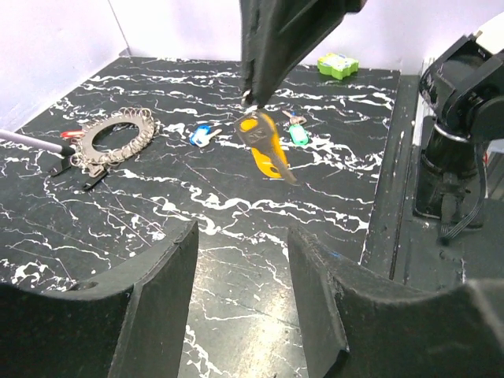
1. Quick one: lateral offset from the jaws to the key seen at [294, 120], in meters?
About 0.082 meters to the right.
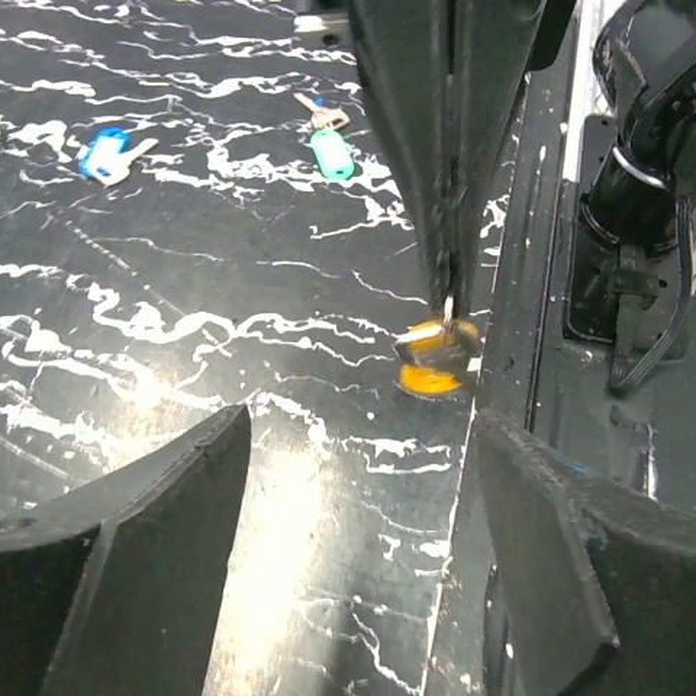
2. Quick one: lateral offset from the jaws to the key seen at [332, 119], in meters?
About 0.027 meters to the left.
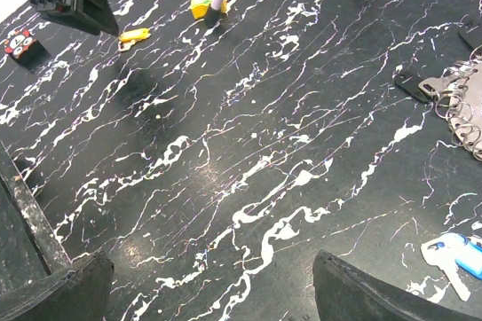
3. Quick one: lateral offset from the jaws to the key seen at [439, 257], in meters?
About 0.192 meters to the right.
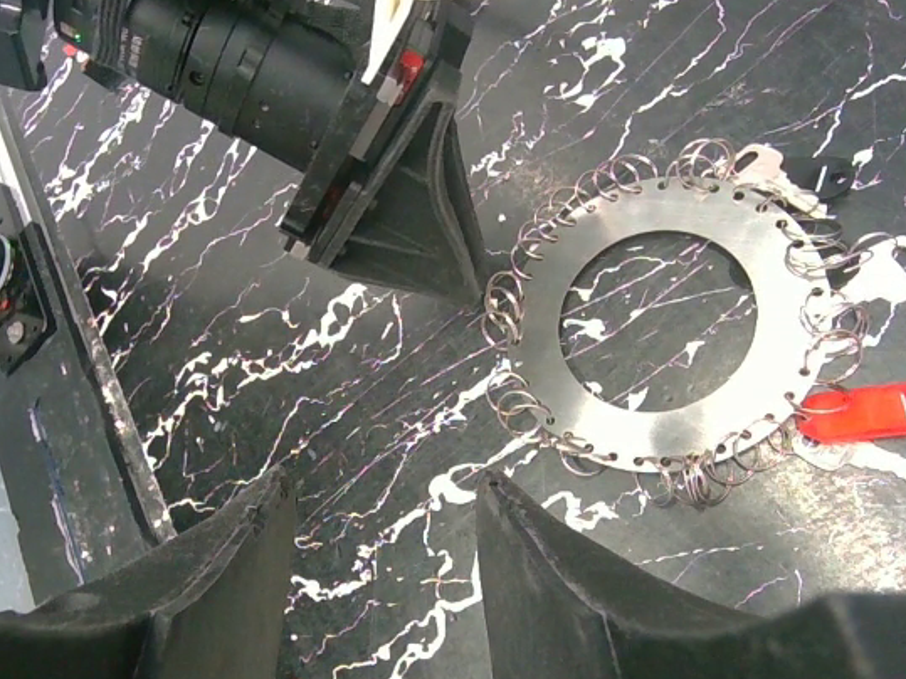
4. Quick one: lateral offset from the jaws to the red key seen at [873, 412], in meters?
About 0.192 meters to the right.
